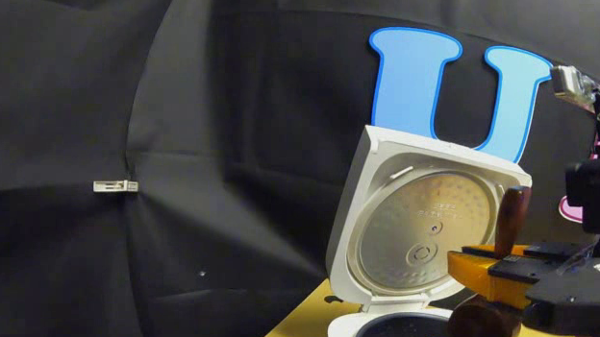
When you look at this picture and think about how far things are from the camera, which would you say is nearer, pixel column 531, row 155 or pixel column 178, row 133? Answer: Pixel column 531, row 155.
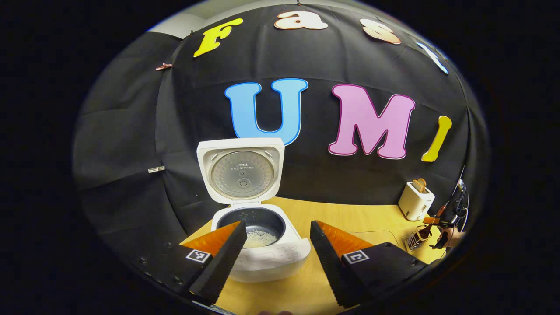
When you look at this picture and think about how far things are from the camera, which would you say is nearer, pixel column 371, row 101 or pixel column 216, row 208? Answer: Pixel column 371, row 101.
